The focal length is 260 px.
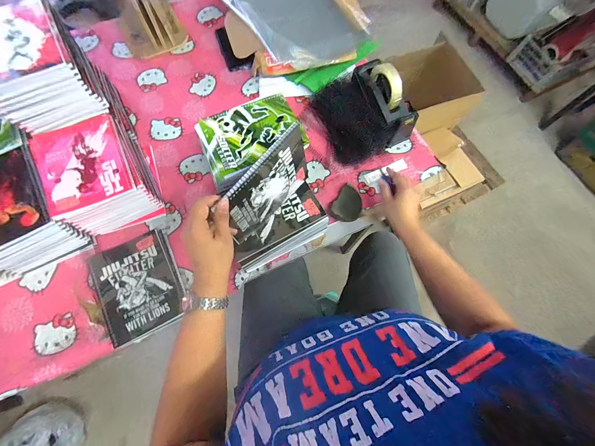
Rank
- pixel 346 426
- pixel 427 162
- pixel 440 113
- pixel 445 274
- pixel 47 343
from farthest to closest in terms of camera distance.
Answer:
pixel 440 113
pixel 427 162
pixel 47 343
pixel 445 274
pixel 346 426

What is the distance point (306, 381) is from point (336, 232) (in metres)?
1.108

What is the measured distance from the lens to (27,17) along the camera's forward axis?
0.478 meters

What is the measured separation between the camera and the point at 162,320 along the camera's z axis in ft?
1.737

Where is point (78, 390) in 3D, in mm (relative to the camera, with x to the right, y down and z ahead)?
(-853, 653, 1026)

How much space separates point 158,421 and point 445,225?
1.446 metres

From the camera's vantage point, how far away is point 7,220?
1.577 feet

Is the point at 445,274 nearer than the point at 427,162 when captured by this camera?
Yes

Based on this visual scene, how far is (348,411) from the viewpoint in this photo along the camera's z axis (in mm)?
228

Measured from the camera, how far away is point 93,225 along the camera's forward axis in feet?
1.798

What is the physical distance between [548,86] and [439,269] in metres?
1.653

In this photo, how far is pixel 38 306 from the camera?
54.7cm

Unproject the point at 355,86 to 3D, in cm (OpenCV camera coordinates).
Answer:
(14.7, -34.5, 66.5)

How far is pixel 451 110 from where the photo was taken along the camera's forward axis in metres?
1.418

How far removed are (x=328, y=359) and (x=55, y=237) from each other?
0.572 m

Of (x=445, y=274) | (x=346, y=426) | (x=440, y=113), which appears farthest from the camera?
(x=440, y=113)

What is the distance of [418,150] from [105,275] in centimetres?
78.7

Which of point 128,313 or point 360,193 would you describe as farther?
point 360,193

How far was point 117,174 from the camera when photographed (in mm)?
518

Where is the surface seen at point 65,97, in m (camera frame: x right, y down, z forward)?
(-0.453, -0.246, 0.514)

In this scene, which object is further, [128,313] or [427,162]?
[427,162]

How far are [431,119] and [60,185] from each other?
1.632 m

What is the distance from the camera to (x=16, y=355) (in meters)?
0.512
